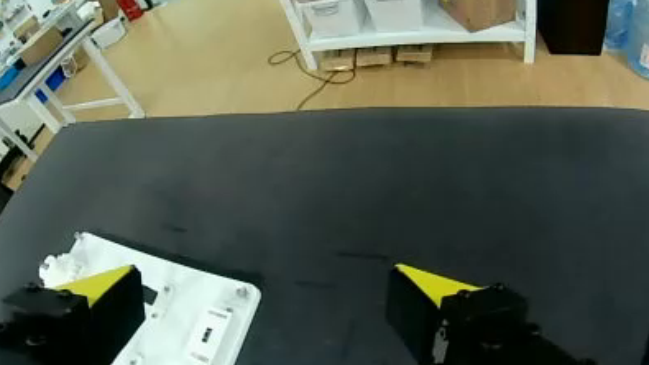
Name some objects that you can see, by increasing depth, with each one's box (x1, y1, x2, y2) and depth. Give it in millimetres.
1. white metal shelf: [309, 3, 526, 51], 1341 mm
2. cardboard box: [396, 44, 434, 64], 1464 mm
3. cardboard box: [355, 46, 393, 67], 1561 mm
4. cardboard box: [20, 28, 62, 66], 1580 mm

